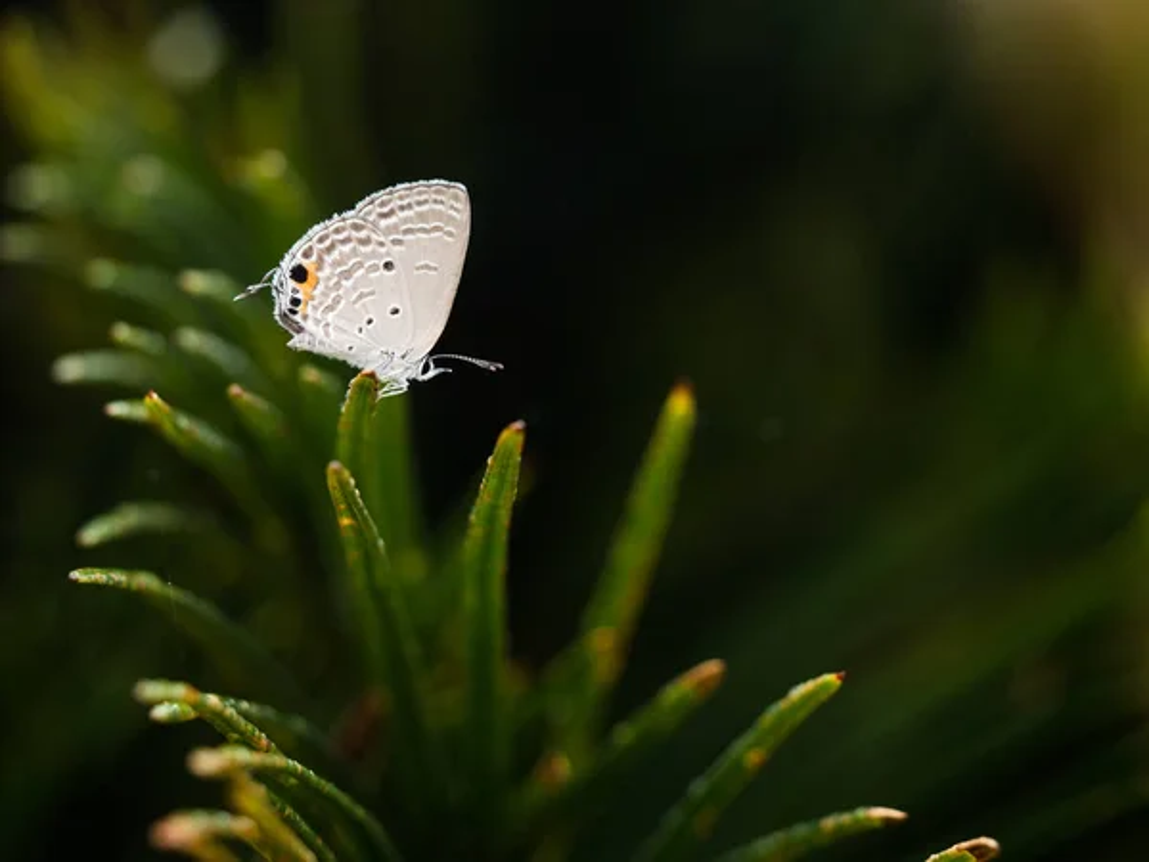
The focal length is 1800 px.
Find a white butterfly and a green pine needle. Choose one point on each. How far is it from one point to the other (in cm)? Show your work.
White butterfly: pixel (378, 282), depth: about 14.3 cm
Green pine needle: pixel (489, 633), depth: about 12.4 cm
Offset in the image plane: about 2.7 cm
Depth offset = 14.3 - 12.4 = 1.9 cm
Total distance = sqrt(offset in the image plane^2 + depth offset^2) = sqrt(2.7^2 + 1.9^2) = 3.3 cm
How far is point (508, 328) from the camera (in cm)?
18.4
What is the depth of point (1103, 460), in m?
0.171
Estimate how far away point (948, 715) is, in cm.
15.3
